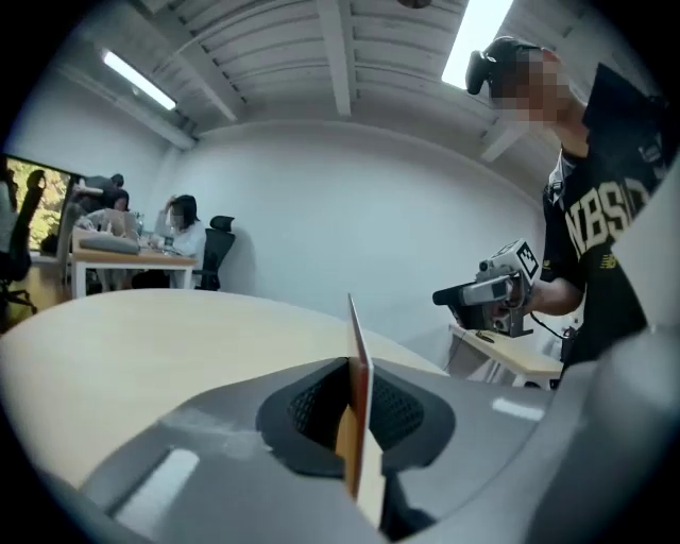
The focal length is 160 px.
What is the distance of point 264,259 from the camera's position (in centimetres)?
155.1

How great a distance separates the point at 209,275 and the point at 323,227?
1.142 metres

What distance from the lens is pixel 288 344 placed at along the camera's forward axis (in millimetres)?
371

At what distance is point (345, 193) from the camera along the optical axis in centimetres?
148.0

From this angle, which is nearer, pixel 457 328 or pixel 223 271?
pixel 457 328

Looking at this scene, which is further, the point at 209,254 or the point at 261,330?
the point at 209,254

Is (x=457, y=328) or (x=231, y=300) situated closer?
(x=231, y=300)

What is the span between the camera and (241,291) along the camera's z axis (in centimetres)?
157.7

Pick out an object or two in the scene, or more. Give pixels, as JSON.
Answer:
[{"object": "stand", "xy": [360, 413]}]

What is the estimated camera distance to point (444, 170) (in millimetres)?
1402

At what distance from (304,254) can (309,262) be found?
0.100 m

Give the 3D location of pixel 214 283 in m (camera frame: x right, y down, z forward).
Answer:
(-1.284, 0.052, 1.313)

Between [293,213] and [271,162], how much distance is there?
2.479ft

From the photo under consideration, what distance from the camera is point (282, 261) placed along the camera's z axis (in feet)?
5.051

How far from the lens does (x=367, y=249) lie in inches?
58.58

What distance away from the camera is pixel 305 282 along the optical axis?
5.025 ft

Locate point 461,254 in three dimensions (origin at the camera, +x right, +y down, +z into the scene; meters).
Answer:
(1.183, -0.240, 1.432)

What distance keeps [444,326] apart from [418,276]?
61.5 centimetres
